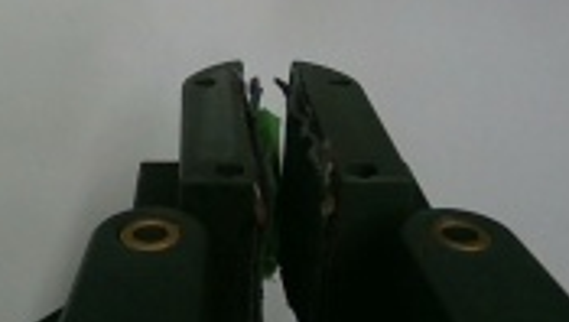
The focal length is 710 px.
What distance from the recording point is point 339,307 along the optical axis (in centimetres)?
8.0

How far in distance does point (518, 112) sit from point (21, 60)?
10.3 centimetres

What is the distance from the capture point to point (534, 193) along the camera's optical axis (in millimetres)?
146

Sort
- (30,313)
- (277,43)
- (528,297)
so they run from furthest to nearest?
(277,43)
(30,313)
(528,297)

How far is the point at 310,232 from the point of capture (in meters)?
0.084

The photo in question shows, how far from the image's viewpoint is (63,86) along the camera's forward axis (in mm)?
133

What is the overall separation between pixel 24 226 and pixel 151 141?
28mm

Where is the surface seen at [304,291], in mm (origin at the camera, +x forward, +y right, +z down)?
(85, 2, 15)

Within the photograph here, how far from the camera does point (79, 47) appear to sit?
5.41 inches

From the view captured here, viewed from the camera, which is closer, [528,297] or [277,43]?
[528,297]

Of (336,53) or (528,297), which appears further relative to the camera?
(336,53)

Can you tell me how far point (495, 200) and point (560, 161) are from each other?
18 millimetres

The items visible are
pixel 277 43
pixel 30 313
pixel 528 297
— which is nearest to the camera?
pixel 528 297

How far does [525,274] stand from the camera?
0.225ft

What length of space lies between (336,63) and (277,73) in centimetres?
1.3

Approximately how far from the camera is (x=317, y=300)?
0.262ft

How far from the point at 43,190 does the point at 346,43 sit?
0.228 feet

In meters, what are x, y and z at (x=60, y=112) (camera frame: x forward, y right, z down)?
(0.131, -0.043, -0.009)

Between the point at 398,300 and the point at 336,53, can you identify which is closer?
the point at 398,300

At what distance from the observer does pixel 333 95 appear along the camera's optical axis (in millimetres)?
94

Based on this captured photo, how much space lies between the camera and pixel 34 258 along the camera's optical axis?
0.391 feet

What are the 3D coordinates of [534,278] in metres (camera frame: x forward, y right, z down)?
(0.068, 0.022, 0.010)

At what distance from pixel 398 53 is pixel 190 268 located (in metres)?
0.098
